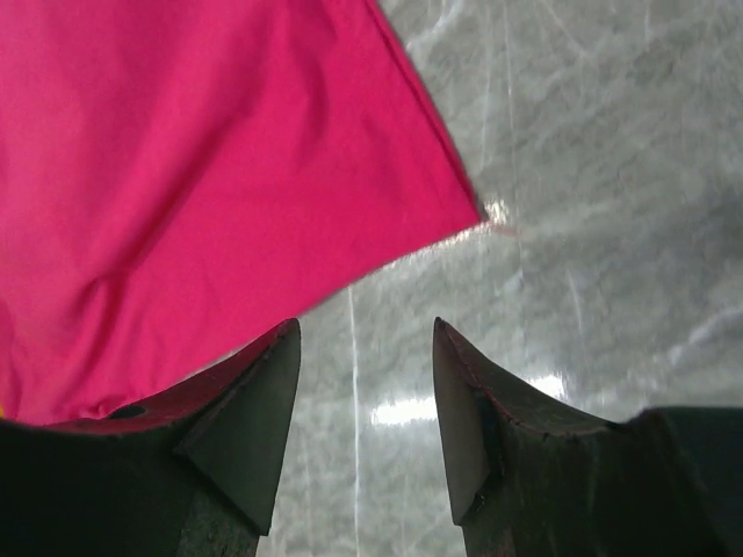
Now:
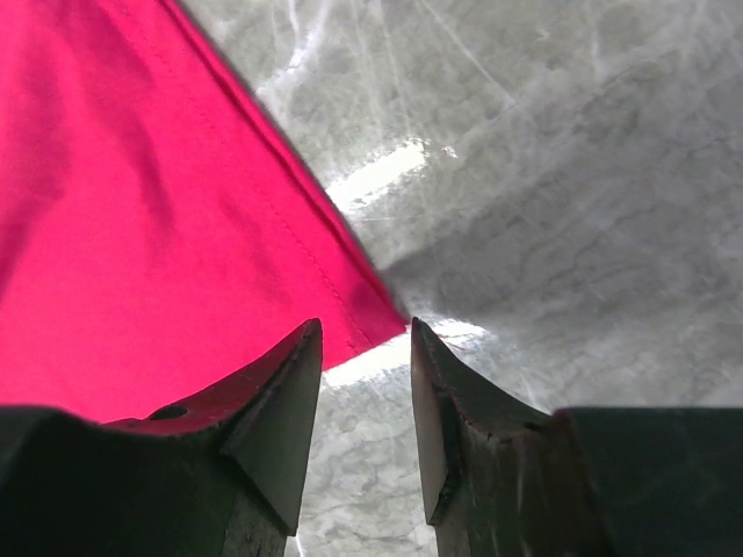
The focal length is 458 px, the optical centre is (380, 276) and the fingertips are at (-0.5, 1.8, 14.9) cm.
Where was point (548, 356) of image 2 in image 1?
[589, 251]
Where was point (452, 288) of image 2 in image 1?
[522, 192]
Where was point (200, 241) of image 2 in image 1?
[340, 150]
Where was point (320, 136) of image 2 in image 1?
[446, 77]
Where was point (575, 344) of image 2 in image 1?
[611, 241]
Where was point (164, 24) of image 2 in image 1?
out of view
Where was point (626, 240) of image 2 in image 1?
[657, 157]
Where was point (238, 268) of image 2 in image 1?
[365, 170]
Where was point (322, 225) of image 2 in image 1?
[434, 140]
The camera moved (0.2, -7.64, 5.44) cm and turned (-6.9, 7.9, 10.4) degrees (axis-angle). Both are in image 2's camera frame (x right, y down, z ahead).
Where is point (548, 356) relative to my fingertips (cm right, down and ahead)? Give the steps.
In image 1: (589, 251)
Lens distortion: small
Corrected for the turn = (589, 251) rotated by (6.9, -7.9, -10.4) degrees = (508, 167)
Parallax in y = 167 - 356 = -189 px
Pixels from centre = 167 - 276 = -109 px
Depth = (focal length * move down - pixels from centre * move ahead) / parallax = (458 * (-7.64) - (-109) * 5.44) / (-189) = (-3499.12 - (-592.96)) / (-189) = -2906.16 / (-189) = 15.4 cm
Right of the camera = (x - centre x) * depth / focal length = (548 - 380) * 15.4 / 458 = 5.6 cm
Down from the camera = (y - centre y) * depth / focal length = (356 - 276) * 15.4 / 458 = 2.7 cm
From the fingertips = (right, down, depth) - fingertips = (5.6, 2.7, 15.4) - (-0.5, 1.8, 14.9) = (6.1, 0.9, 0.5) cm
Would closing now pinch that exact spot? no
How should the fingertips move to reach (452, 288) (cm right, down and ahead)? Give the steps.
In image 1: (522, 192)
Lens distortion: small
Corrected for the turn = (522, 192) rotated by (6.9, -7.9, -10.4) degrees = (437, 118)
Parallax in y = 118 - 288 = -170 px
Pixels from centre = 118 - 276 = -158 px
Depth = (focal length * move down - pixels from centre * move ahead) / parallax = (458 * (-7.64) - (-158) * 5.44) / (-170) = (-3499.12 - (-859.52)) / (-170) = -2639.6 / (-170) = 15.5 cm
Right of the camera = (x - centre x) * depth / focal length = (452 - 380) * 15.5 / 458 = 2.4 cm
Down from the camera = (y - centre y) * depth / focal length = (288 - 276) * 15.5 / 458 = 0.4 cm
From the fingertips = (right, down, depth) - fingertips = (2.4, 0.4, 15.5) - (-0.5, 1.8, 14.9) = (2.9, -1.4, 0.6) cm
Would closing now pinch that exact spot? maybe
